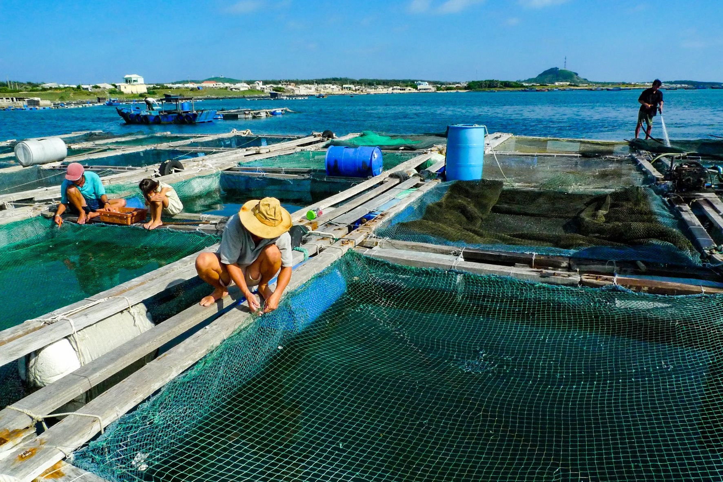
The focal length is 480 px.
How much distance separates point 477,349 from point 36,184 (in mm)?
10984

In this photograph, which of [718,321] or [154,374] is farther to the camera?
[718,321]

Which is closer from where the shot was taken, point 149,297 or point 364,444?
point 364,444

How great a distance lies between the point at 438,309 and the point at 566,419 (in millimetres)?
1548

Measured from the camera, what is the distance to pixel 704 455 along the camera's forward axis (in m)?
3.14

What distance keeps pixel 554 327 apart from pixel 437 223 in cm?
220

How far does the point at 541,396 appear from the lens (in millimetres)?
3691

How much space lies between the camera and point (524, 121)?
36.8 m

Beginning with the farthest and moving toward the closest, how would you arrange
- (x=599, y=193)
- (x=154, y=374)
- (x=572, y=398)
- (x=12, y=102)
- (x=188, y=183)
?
(x=12, y=102), (x=188, y=183), (x=599, y=193), (x=572, y=398), (x=154, y=374)

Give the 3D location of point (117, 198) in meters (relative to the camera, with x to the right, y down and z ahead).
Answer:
(-4.06, -0.71, 7.95)

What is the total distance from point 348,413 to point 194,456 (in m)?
1.09

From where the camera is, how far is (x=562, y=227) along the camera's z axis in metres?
6.58

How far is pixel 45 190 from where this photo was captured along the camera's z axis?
8.54 m

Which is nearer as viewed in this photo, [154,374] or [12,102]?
[154,374]

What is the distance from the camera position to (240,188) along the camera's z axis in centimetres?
1063

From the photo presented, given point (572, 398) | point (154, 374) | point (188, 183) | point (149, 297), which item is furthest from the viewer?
point (188, 183)

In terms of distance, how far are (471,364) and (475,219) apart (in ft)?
10.1

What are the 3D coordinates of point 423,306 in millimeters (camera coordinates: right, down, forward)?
(610, 649, 4723)

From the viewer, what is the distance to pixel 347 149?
962 centimetres

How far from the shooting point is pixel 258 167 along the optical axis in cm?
1100

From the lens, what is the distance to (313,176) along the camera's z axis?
33.3 feet

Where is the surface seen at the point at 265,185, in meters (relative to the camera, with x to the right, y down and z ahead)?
(-2.12, -1.22, 10.52)

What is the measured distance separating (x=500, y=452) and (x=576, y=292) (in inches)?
63.6
